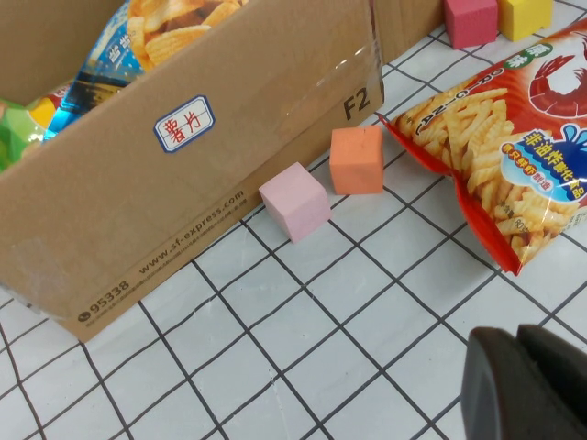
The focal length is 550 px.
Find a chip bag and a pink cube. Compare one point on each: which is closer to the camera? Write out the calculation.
Chip bag: pixel (506, 132), depth: about 34.4 cm
Pink cube: pixel (294, 197), depth: about 38.5 cm
Comparison: 34.4 < 38.5
Closer: chip bag
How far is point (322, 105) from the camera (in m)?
0.412
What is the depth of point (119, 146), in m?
0.318
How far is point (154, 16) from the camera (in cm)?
37.6
